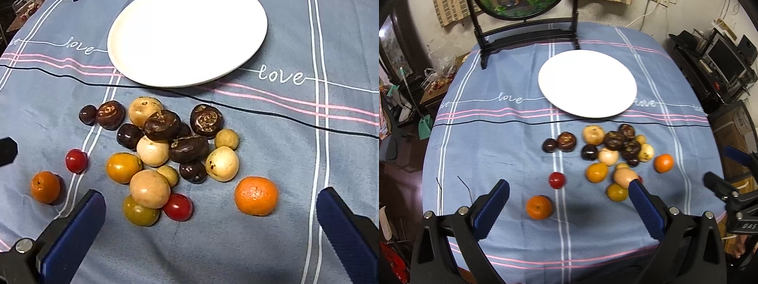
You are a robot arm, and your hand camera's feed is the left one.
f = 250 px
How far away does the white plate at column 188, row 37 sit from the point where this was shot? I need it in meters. Maybe 0.40 m.
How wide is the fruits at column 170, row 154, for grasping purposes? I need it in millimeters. Somewhere near 29 mm.
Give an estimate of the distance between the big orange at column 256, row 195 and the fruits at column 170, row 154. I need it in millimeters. I get 103 mm.
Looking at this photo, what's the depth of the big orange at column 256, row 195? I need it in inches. Roughly 9 in from the viewpoint.
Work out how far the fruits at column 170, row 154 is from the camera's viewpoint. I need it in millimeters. Roughly 274 mm from the viewpoint.
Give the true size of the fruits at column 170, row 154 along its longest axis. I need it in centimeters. Approximately 4 cm.
